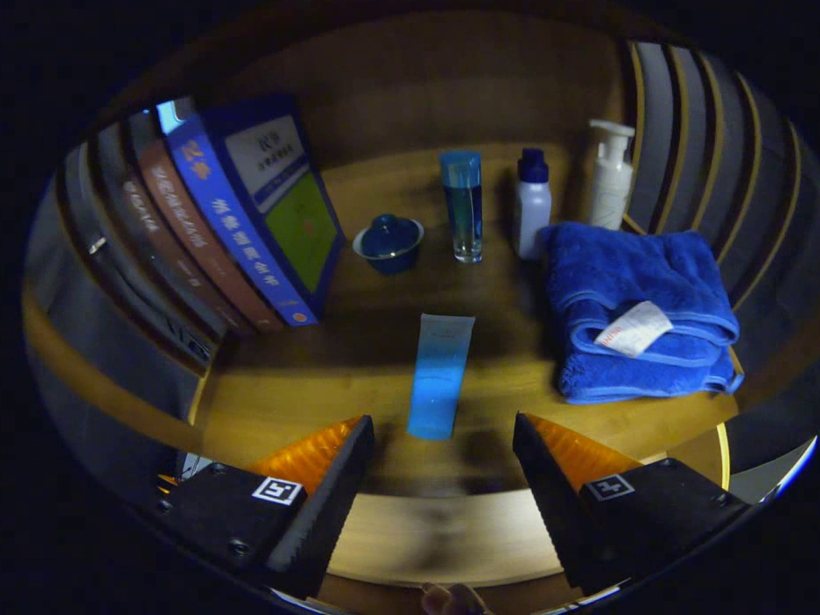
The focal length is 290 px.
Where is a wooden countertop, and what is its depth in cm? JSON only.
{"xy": [287, 395], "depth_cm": 22.2}
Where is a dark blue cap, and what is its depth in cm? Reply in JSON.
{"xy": [533, 166], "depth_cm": 22.0}
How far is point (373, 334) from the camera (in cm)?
26.1
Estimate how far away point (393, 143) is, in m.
0.274
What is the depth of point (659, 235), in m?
0.209
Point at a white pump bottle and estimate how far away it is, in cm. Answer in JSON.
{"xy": [609, 175], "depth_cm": 22.0}
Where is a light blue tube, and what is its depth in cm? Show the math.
Pixel: (439, 377)
Endpoints: (414, 373), (462, 379)
Size in the image = sqrt((462 - 414)^2 + (379 - 373)^2) = 48 px
Real size ≈ 3.8 cm
Depth = focal length * real size / size in the image = 290 * 3.8 / 48 = 23.0 cm
